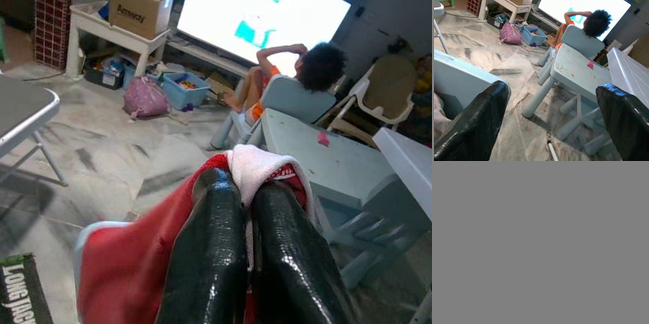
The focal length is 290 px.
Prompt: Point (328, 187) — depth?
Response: 1008 mm

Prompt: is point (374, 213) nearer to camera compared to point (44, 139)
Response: yep

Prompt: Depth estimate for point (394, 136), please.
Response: 834 mm

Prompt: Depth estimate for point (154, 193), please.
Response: 1316 mm

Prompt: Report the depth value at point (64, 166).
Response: 1241 mm

